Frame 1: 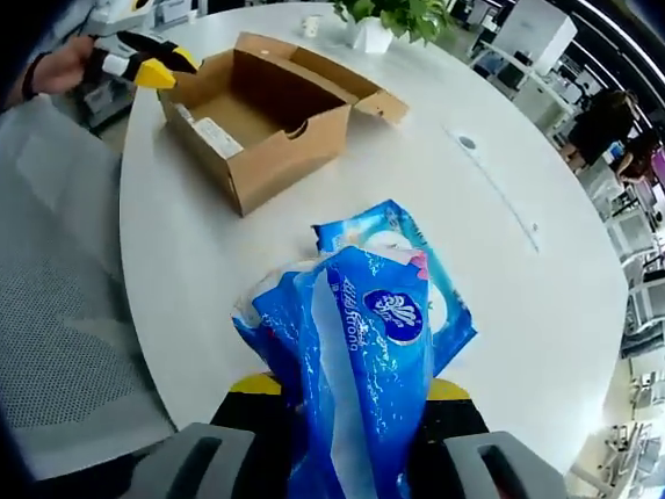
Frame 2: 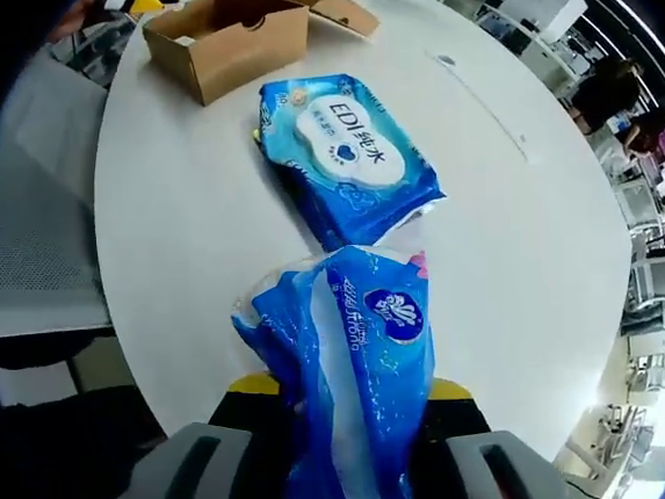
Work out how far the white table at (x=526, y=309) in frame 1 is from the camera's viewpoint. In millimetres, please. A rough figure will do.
It's 267 mm away.

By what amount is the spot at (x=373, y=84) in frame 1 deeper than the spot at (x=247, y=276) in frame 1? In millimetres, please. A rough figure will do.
Something like 116 mm.

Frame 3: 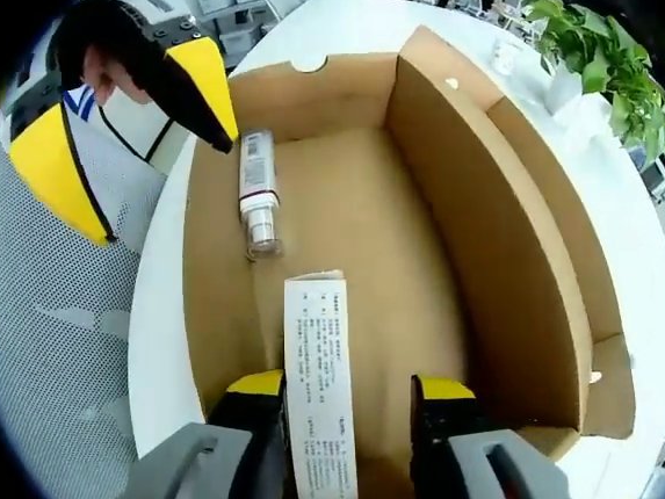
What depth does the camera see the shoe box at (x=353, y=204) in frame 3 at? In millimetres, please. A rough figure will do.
Maybe 193 mm.

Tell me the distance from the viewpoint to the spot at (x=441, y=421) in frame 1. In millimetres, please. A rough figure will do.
Depth: 58 mm.

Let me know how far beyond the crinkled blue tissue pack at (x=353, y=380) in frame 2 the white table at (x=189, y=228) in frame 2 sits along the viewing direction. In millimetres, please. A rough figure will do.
It's 124 mm farther away.

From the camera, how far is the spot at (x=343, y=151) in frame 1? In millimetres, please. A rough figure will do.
I'd say 329 mm.

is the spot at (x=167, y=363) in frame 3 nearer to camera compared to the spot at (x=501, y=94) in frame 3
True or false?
True

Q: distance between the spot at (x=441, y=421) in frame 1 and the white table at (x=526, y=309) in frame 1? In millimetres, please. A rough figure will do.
324 mm

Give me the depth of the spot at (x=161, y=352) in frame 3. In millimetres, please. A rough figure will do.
Its depth is about 150 mm.

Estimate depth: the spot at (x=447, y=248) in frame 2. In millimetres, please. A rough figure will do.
Estimated at 213 mm.

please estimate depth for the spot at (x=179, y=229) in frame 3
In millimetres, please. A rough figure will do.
Depth: 193 mm.

